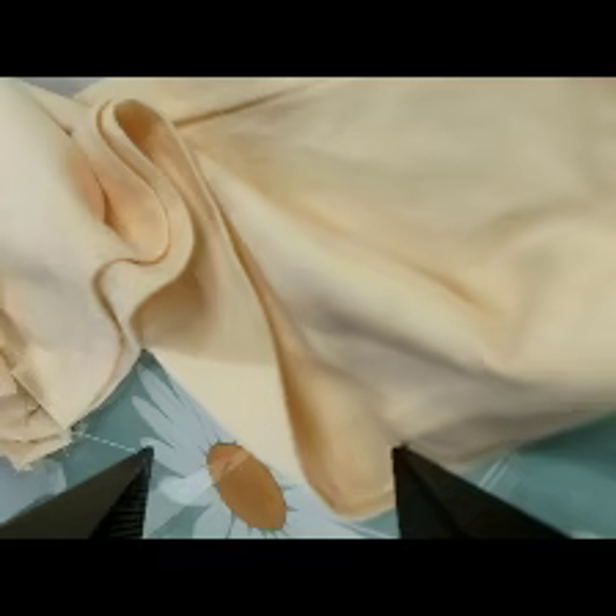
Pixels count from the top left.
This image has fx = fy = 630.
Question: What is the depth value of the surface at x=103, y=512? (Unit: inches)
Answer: 5.9 inches

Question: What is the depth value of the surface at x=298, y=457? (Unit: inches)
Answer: 8.1 inches

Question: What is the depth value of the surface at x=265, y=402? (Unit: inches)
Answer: 8.2 inches

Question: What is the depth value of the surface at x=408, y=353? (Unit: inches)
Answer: 6.4 inches

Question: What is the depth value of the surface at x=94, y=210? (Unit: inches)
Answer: 8.6 inches

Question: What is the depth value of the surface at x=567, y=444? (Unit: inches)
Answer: 5.8 inches

